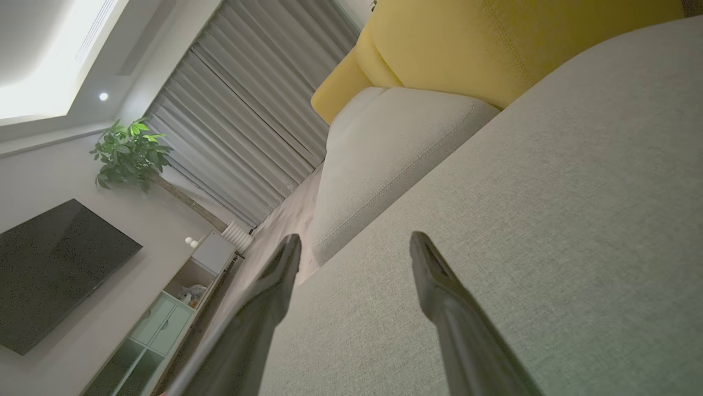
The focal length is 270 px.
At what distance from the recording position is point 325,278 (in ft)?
1.372

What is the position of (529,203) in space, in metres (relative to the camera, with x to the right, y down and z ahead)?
(0.150, -0.015, 0.227)

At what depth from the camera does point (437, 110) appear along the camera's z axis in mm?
647

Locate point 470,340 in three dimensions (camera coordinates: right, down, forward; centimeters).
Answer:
(2.9, 2.9, 6.5)

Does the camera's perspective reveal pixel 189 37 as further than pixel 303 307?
Yes

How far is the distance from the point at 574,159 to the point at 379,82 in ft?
6.360

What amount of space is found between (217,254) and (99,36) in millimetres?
2284

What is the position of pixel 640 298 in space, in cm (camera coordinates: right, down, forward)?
(15.3, 4.1, 13.7)

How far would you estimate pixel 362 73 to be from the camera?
2485mm

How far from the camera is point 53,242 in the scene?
1961 mm

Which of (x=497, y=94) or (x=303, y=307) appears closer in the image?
(x=303, y=307)

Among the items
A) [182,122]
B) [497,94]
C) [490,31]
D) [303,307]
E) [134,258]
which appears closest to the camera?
[303,307]

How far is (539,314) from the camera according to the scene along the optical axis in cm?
16.6

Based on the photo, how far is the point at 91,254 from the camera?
2.130m

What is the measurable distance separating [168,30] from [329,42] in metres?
1.814

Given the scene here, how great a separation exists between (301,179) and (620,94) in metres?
3.715

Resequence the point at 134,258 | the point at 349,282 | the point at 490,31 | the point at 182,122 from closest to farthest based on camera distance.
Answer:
the point at 349,282
the point at 490,31
the point at 134,258
the point at 182,122

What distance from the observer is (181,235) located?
304.6 centimetres

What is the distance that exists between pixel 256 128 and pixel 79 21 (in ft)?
5.952

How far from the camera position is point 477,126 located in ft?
1.834

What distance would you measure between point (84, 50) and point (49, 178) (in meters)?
1.227

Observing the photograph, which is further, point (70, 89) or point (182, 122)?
point (182, 122)

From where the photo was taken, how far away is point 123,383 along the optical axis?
172.1cm
